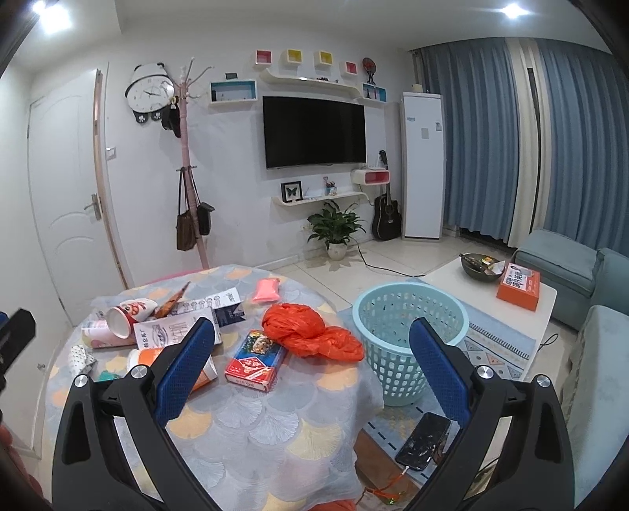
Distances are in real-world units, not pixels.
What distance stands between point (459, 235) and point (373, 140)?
1.562 m

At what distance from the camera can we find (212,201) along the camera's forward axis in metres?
1.719

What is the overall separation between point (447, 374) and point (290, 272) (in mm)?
2046

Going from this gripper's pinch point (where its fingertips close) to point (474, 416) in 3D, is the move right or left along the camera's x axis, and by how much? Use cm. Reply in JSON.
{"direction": "right", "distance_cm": 4.3}

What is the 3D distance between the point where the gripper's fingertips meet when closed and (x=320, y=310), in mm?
268

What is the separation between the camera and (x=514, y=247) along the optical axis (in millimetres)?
1967

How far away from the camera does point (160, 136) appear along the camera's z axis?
1338 mm

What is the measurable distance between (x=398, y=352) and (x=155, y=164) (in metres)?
1.843

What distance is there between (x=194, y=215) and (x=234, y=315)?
1307 mm

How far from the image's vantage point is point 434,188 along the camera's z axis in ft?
7.691

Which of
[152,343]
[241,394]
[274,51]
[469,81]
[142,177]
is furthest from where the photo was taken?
[469,81]

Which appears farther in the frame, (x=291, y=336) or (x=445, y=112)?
(x=445, y=112)

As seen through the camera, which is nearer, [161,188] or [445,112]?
[161,188]

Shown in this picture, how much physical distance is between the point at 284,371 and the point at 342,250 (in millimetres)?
1961

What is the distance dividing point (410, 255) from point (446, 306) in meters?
1.873

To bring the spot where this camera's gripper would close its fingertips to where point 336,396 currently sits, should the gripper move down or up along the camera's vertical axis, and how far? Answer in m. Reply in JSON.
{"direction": "down", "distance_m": 0.123}

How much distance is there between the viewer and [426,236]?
2.587 meters

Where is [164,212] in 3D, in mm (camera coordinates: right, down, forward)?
(-1119, -319, 1540)

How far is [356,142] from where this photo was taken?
2.171m

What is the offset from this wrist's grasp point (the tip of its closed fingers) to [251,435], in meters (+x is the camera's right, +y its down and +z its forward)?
(-0.067, 0.152, 0.067)

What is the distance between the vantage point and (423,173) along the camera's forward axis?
231.7 centimetres

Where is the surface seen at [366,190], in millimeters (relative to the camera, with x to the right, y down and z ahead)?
(555, -699, 2482)

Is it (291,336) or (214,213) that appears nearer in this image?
(291,336)

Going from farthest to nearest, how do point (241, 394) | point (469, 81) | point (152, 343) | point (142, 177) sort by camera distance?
point (469, 81), point (142, 177), point (152, 343), point (241, 394)

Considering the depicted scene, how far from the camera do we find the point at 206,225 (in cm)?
150.9

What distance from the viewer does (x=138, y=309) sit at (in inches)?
11.52

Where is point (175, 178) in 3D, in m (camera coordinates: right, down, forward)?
(-1.026, -0.566, 1.508)
